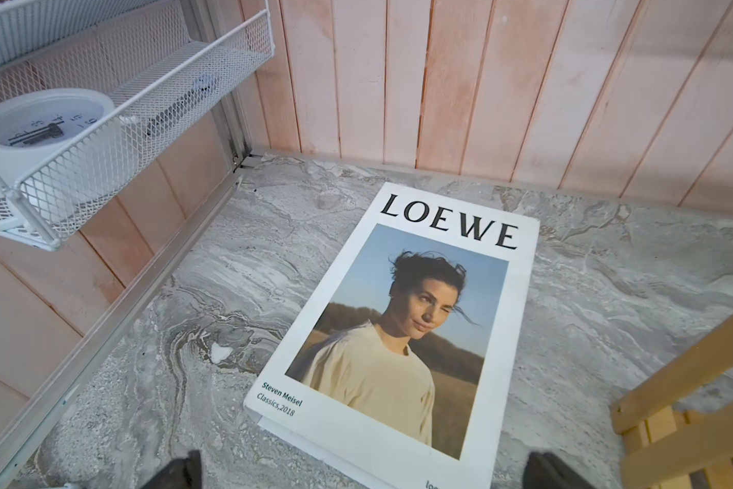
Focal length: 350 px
the magazine @ 401,350 lateral displacement	1 inch right
end effector to the magazine @ 401,350 axial	6 inches
